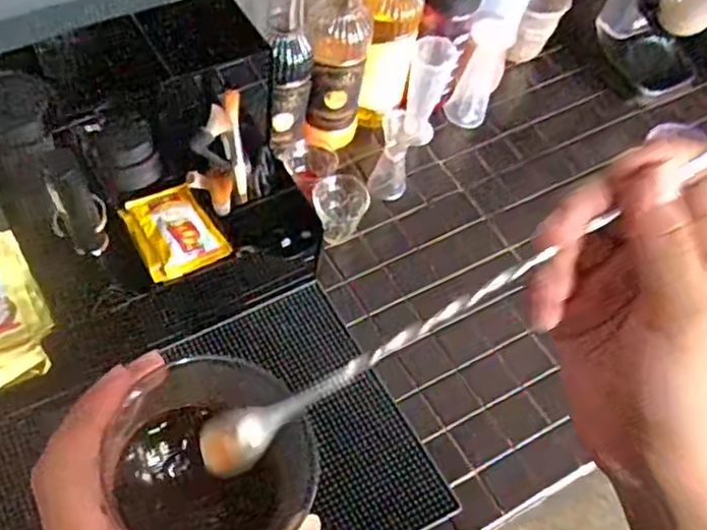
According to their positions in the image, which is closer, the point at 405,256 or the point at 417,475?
the point at 417,475

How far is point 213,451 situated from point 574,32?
3.130 feet

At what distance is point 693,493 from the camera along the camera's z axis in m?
0.27

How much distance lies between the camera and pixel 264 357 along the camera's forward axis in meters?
0.71

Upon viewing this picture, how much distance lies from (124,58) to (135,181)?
0.12 m

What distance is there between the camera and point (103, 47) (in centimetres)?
63.7

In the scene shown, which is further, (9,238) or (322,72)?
(322,72)

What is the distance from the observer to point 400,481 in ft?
2.15

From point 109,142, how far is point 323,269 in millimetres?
273

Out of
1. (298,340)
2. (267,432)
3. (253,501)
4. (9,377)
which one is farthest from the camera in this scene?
(298,340)

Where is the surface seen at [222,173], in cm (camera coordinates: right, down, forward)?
(-12.8, -8.6, 64.6)

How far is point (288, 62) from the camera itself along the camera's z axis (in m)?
0.73

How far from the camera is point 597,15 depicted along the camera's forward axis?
1.01 m

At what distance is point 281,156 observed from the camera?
779 millimetres

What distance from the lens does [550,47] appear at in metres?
1.05

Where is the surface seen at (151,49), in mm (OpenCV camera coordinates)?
(-200, -208, 660)

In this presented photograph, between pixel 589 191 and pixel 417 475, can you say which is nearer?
pixel 589 191

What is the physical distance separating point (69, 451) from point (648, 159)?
0.23 metres

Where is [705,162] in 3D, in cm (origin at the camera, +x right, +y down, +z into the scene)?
(13.5, -3.9, 27.6)

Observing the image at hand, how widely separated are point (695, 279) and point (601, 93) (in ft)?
2.81

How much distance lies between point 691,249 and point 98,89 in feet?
1.83

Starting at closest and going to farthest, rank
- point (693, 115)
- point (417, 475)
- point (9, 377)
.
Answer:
1. point (9, 377)
2. point (417, 475)
3. point (693, 115)

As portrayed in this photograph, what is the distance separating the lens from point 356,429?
67.1 cm
